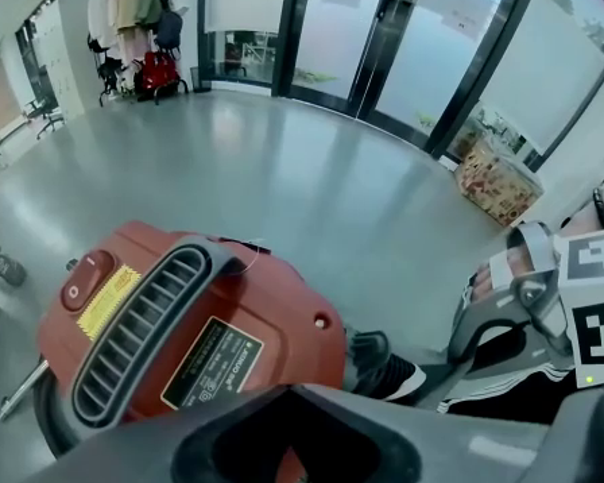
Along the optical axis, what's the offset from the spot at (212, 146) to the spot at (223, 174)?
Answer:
about -6 inches
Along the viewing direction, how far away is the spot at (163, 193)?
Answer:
about 31 inches
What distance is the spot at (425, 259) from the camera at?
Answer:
about 34 inches
